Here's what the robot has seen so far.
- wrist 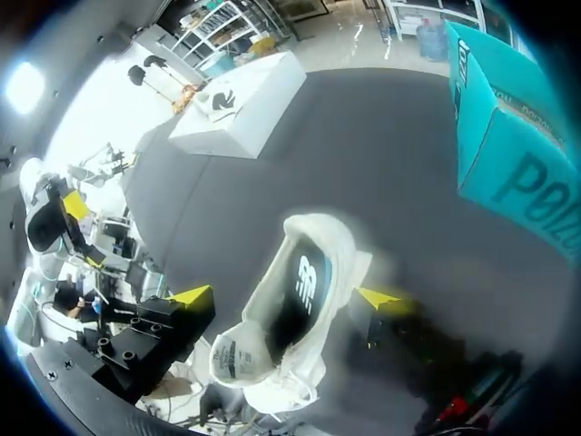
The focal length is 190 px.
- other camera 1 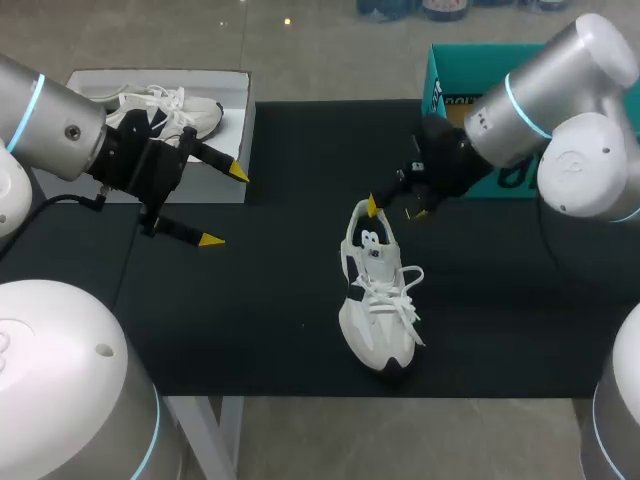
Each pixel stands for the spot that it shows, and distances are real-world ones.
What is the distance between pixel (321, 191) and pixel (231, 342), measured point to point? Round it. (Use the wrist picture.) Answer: 24 cm
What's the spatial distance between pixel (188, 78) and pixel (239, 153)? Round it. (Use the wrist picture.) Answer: 487 cm
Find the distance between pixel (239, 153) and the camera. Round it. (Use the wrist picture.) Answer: 39 cm
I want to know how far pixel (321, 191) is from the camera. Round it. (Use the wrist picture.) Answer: 29 cm
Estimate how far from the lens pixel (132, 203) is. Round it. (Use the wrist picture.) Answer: 89 cm
